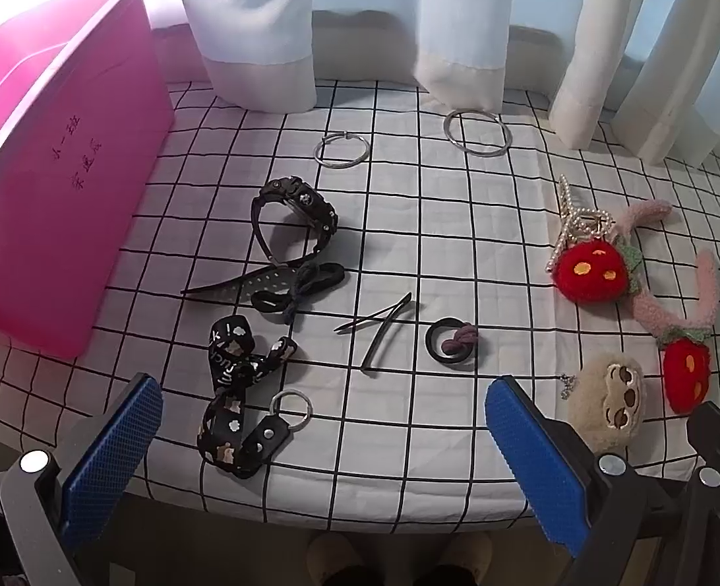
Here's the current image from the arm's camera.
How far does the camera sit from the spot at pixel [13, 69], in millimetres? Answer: 295 mm
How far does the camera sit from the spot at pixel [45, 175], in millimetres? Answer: 203 mm
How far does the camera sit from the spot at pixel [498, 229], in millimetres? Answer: 346 mm
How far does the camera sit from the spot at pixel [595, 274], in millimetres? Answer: 293 mm
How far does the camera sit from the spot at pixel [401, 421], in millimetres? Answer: 282 mm
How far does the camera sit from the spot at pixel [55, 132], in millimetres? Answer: 201 mm
